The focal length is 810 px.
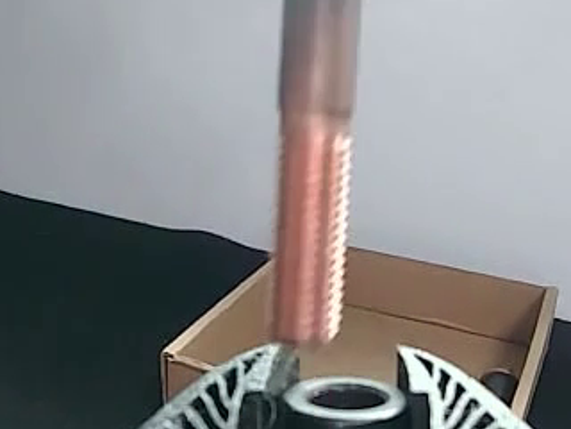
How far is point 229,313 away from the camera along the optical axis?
1.403ft

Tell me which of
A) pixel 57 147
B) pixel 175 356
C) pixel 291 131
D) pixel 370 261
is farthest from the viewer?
pixel 57 147

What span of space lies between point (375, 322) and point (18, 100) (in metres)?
0.331

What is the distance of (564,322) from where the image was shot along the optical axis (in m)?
0.520

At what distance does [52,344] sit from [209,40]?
0.216m

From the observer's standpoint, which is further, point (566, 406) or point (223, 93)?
point (223, 93)

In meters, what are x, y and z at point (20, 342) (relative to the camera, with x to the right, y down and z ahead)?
(-0.154, 0.075, 0.490)

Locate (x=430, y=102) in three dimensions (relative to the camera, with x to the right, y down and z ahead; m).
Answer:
(0.088, -0.068, 0.487)

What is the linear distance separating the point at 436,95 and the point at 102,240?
29.3cm

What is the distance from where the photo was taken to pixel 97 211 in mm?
645

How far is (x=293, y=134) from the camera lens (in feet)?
0.331

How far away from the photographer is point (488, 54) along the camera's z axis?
0.461 m

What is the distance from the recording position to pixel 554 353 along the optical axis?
481 millimetres

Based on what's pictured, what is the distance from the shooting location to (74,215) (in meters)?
0.687

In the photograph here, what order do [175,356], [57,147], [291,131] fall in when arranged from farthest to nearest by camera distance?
1. [57,147]
2. [175,356]
3. [291,131]

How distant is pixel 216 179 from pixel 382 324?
167mm

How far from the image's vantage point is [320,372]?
0.451m

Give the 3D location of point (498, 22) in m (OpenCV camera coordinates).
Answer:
(0.121, -0.109, 0.452)

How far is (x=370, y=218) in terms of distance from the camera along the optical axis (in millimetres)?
533

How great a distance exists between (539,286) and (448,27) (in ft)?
0.525

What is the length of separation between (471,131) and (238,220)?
0.616 ft

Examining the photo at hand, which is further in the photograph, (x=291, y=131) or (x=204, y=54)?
(x=204, y=54)
